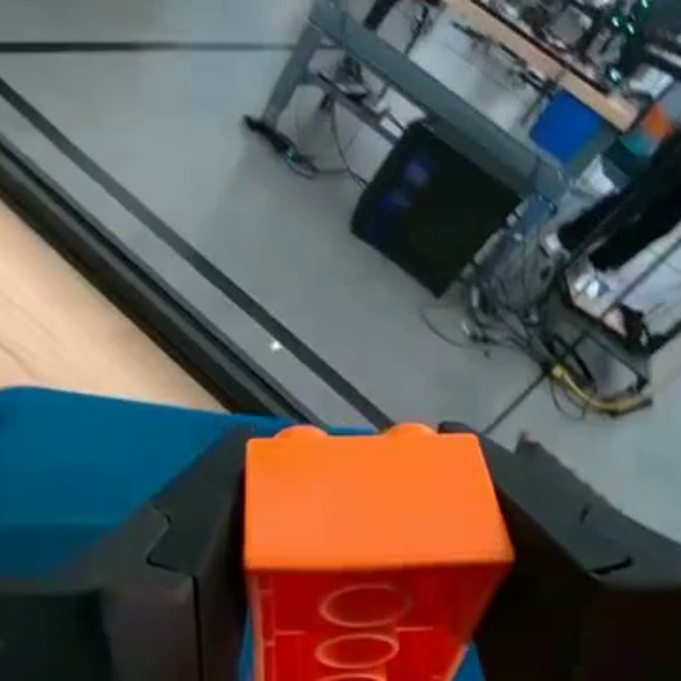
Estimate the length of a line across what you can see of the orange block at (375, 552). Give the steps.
Real span: about 3.2 cm
Edges: (243, 552), (513, 552)
Span in the image = 513 - 243 = 270 px
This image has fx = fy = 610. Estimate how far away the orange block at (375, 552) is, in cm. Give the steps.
Distance = focal length * real span / span in the image = 610 * 3.2 / 270 = 7.2 cm
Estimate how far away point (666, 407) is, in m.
2.616
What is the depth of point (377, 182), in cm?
231.4
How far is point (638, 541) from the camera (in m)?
0.064
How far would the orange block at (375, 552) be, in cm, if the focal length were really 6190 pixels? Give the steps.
Distance = focal length * real span / span in the image = 6190 * 3.2 / 270 = 73.4 cm
